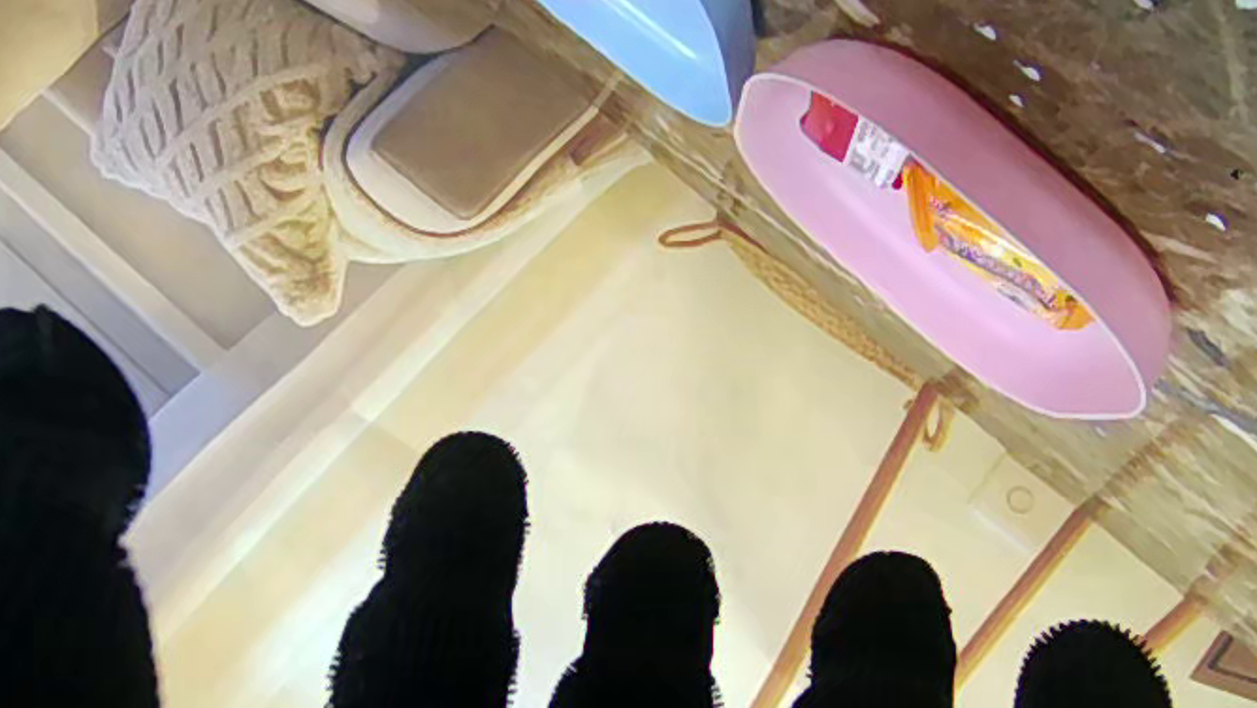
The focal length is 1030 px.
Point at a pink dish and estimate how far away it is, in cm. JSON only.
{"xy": [1081, 375], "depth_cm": 29.1}
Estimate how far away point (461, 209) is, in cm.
59.6
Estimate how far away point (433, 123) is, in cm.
61.1
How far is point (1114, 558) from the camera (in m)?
0.539
